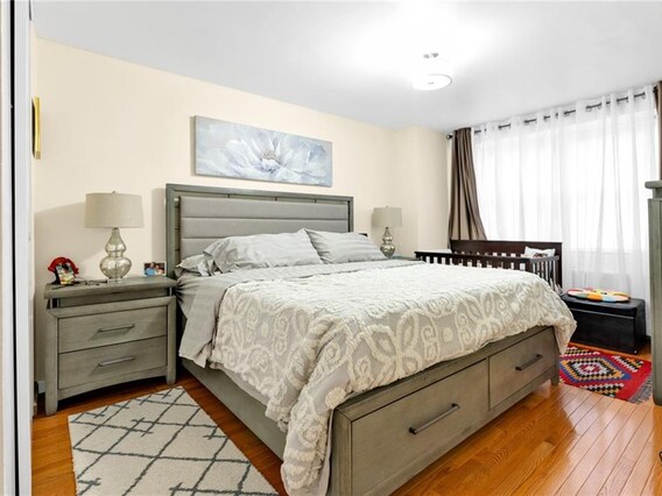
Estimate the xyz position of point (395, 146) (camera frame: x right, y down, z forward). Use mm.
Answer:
(861, -1356, 4884)

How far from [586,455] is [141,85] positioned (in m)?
3.72

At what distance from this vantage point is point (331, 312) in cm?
141

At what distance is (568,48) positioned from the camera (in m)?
2.69

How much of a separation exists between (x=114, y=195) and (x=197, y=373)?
131 centimetres

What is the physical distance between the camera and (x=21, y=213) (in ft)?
2.74

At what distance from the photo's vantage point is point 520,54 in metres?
2.77

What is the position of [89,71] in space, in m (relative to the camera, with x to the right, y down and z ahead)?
(-1.77, -1.29, 2.71)

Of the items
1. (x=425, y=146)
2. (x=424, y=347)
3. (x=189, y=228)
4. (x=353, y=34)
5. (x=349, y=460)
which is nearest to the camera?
(x=349, y=460)

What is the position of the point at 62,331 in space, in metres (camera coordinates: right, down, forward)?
(-1.57, 0.49, 2.18)

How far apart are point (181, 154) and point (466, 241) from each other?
11.7 feet

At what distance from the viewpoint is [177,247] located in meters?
3.02

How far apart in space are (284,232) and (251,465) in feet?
7.22

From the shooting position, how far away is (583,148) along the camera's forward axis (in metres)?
3.87

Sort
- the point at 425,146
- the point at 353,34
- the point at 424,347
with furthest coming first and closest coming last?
the point at 425,146 → the point at 353,34 → the point at 424,347

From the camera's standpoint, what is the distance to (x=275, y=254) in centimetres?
291

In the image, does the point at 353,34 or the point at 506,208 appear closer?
the point at 353,34

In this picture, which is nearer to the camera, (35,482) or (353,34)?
(35,482)

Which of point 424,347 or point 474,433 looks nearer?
point 424,347

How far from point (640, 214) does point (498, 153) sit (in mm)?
1614

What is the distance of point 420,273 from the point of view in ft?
8.31

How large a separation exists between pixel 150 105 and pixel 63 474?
2.55 m

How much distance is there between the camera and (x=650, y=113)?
340 centimetres
